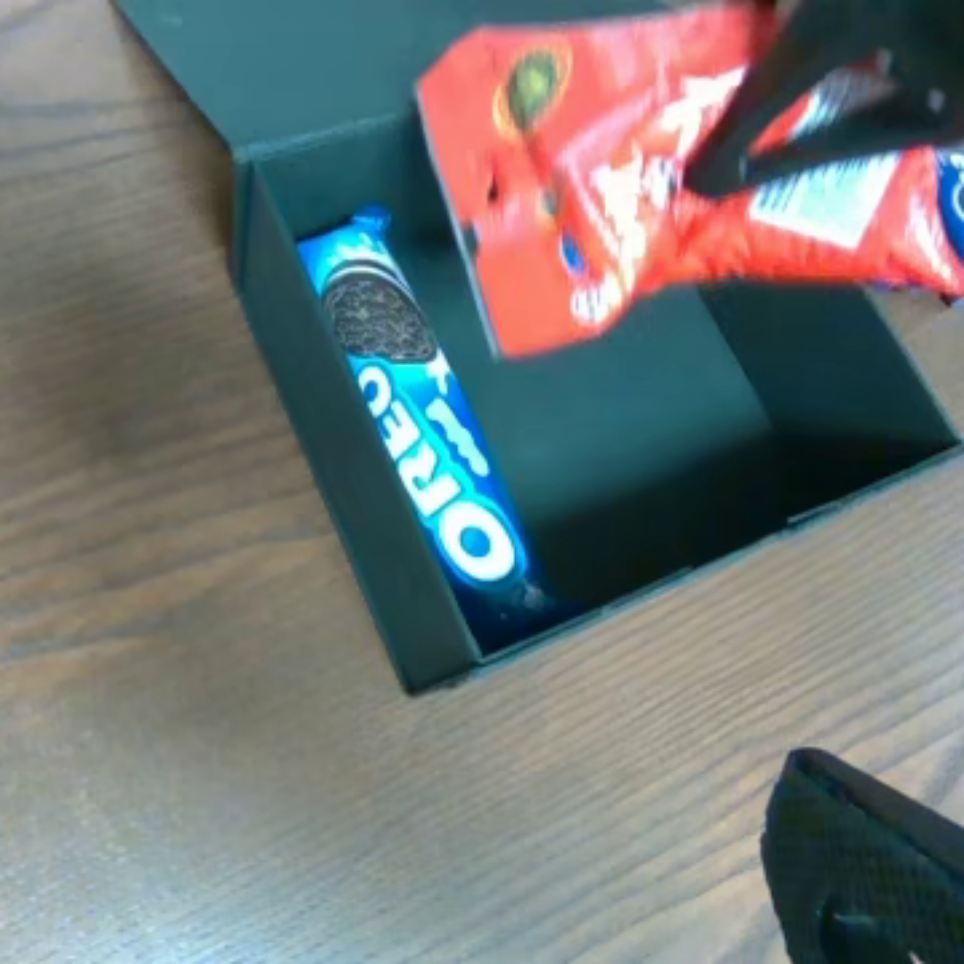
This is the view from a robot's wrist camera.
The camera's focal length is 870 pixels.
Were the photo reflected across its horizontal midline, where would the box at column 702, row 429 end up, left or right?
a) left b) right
b
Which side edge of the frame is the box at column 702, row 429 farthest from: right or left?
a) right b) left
b
